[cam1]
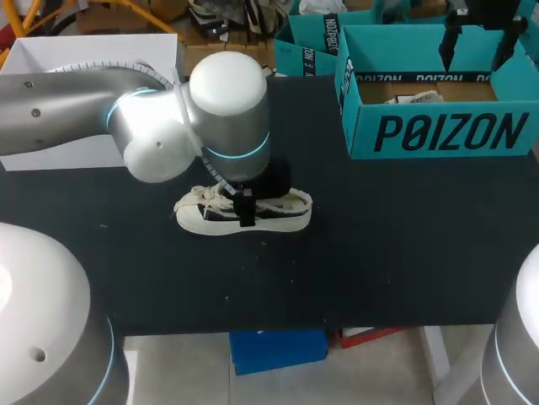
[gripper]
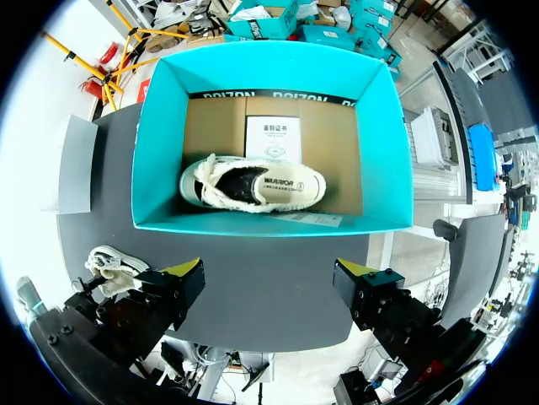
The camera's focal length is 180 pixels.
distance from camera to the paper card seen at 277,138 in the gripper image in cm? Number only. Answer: 34.5
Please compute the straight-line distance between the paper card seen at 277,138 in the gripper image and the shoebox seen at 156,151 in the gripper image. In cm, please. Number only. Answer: 23.2
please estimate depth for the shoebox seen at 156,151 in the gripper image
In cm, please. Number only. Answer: 24.2
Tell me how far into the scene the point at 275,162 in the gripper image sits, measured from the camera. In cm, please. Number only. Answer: 29.6
